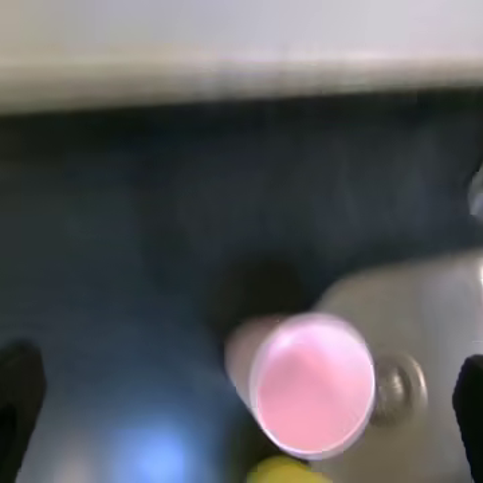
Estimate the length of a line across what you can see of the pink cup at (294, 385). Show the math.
Physical size ~ 7.8 cm
Edge pixels: (253, 410), (366, 345)
Apparent size = sqrt((366 - 253)**2 + (410 - 345)**2) = 130 px
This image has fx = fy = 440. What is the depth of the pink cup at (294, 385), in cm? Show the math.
Depth = focal length * physical size / apparent size = 440 * 7.8 / 130 = 26.4 cm
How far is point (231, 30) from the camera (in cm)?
25.5
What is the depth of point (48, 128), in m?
0.275
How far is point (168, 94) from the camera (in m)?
0.281
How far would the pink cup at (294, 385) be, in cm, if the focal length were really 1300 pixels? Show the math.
Depth = focal length * physical size / apparent size = 1300 * 7.8 / 130 = 78.0 cm
